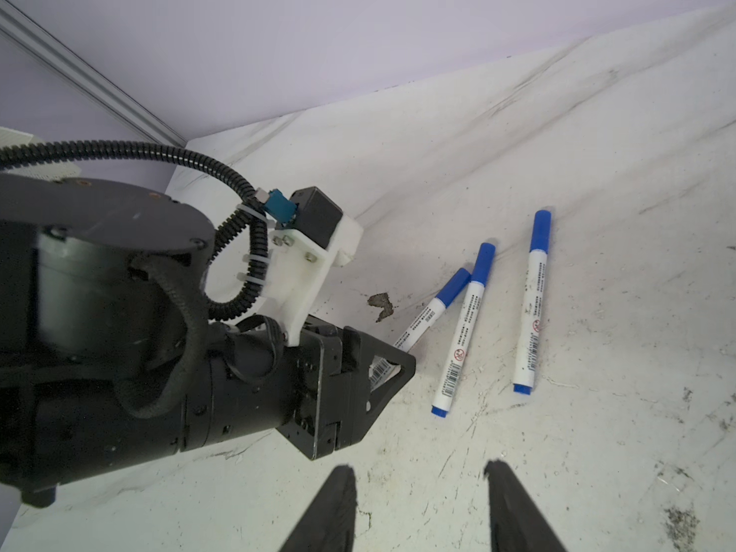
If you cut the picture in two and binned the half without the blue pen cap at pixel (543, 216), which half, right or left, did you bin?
Left.

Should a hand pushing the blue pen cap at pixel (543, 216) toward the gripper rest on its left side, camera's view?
No.

